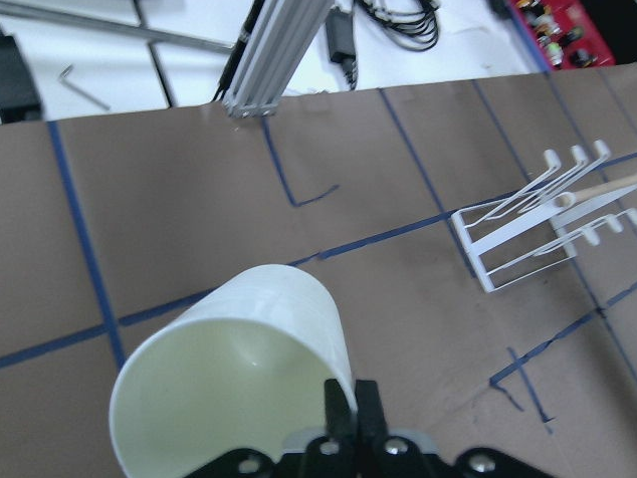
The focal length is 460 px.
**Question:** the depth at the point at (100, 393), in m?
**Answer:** Roughly 0.459 metres

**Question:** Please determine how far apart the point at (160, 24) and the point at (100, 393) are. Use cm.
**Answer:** Roughly 82.1 centimetres

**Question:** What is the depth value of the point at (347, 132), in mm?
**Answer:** Roughly 710 millimetres

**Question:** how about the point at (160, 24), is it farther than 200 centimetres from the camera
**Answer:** No

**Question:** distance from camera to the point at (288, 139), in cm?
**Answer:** Roughly 66.4 centimetres

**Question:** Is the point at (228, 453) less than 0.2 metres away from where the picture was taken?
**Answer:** Yes

